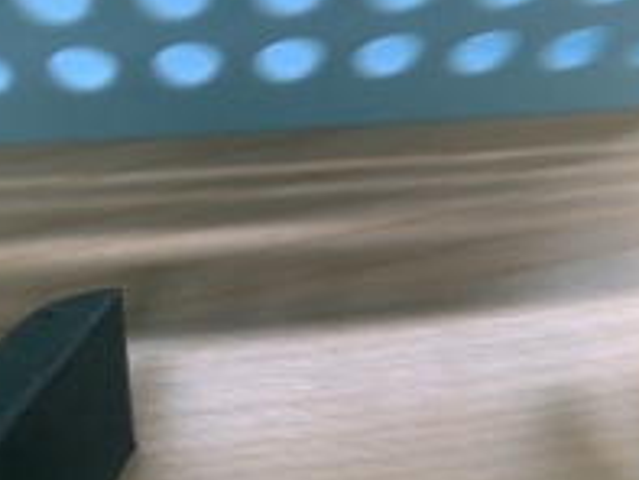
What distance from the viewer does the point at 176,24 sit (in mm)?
114

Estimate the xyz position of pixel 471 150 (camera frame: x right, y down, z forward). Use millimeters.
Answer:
(32, -18, 147)

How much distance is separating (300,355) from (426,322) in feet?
0.081

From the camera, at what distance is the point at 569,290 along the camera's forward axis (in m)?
0.136

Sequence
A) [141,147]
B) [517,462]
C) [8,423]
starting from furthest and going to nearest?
[141,147] > [517,462] > [8,423]

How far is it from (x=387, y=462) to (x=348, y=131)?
2.62 inches

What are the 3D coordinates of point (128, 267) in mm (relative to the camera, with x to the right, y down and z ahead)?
(-36, 5, 133)

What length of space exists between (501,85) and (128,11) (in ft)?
0.231

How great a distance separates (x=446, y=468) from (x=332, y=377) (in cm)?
2.5

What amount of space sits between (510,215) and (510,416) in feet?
0.133

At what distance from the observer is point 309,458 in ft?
0.394

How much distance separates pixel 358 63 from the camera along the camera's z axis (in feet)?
0.419

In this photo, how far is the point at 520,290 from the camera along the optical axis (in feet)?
0.444

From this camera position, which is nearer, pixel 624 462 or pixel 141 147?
pixel 624 462

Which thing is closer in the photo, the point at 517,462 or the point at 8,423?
the point at 8,423

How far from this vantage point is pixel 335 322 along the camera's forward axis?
0.131 m

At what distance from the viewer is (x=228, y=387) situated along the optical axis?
4.91 inches

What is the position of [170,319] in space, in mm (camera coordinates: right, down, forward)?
(-27, 15, 129)

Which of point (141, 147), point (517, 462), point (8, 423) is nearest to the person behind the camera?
point (8, 423)

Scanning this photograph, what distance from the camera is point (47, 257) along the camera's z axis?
133 mm

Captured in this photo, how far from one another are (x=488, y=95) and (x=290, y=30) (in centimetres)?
4.5

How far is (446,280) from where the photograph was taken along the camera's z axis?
13.5cm

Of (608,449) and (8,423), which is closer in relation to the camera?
(8,423)
